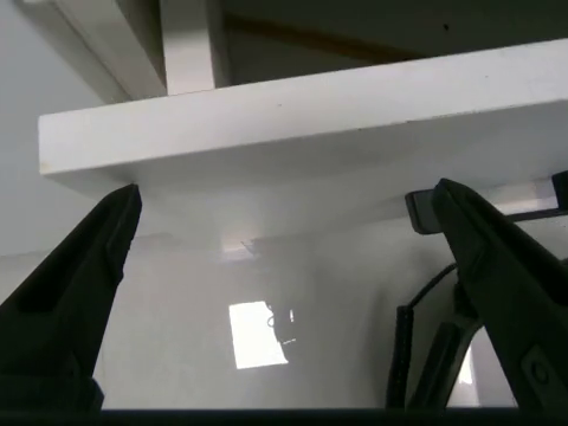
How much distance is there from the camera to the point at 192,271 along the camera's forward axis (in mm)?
584

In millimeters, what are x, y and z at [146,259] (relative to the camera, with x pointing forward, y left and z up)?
(592, 217, -73)

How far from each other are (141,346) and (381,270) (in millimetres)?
385

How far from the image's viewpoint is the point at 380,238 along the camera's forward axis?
59.9cm

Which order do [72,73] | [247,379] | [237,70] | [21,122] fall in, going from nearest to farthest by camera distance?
[72,73], [21,122], [237,70], [247,379]

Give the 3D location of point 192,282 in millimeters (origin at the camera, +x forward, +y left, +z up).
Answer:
(582, 141, -106)

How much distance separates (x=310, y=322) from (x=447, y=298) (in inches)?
7.78

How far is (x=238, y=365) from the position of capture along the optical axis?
575mm

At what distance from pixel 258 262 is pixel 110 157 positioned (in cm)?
48.2

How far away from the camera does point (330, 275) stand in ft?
1.922

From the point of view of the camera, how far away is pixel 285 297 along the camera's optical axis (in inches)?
22.94

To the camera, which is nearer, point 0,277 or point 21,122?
point 21,122

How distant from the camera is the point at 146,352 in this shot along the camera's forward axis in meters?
0.578

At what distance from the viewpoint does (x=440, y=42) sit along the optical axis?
1.004 ft

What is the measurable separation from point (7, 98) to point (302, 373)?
545 millimetres

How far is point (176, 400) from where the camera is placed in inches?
22.58

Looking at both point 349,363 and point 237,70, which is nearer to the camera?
point 237,70

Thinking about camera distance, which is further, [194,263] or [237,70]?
[194,263]

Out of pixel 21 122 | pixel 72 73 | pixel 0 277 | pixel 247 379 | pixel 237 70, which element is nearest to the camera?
pixel 72 73

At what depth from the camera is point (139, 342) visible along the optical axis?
578mm

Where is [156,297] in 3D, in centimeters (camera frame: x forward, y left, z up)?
(58.1, 19.6, -13.0)

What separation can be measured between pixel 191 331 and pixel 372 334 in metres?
0.273
